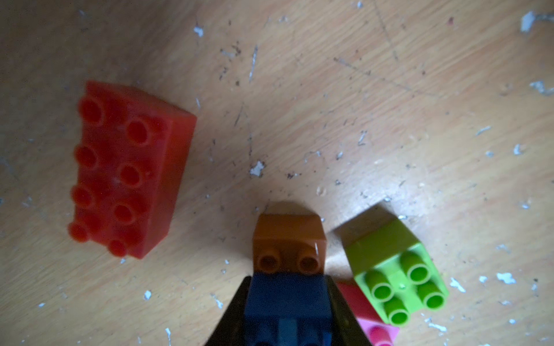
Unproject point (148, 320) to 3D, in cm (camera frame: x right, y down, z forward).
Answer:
(-8.3, 8.3, 11.8)

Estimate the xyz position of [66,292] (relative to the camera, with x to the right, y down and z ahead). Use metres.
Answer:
(-0.127, 0.064, 0.113)

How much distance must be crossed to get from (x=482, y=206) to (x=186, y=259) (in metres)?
0.147

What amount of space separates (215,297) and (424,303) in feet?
0.337

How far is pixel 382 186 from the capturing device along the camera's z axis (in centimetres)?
8.8

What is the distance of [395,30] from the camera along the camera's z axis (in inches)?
2.76

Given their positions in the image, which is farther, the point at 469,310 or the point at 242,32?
the point at 469,310

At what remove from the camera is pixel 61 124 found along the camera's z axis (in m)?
0.083

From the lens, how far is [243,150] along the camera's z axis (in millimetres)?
85

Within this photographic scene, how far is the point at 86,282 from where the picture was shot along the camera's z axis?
0.110 metres

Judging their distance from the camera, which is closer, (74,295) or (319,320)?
(319,320)

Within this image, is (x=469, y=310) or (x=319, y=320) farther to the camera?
(x=469, y=310)

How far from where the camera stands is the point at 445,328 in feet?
0.374

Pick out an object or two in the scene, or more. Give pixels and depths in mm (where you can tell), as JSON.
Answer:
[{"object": "long red brick", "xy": [129, 170], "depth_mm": 69}, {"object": "dark blue plastic brick", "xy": [286, 300], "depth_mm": 72}, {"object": "square studded orange brick", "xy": [287, 236]}]

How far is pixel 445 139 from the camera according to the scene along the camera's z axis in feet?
0.267

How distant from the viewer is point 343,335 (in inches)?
2.40

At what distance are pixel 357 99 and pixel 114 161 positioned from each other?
0.094m
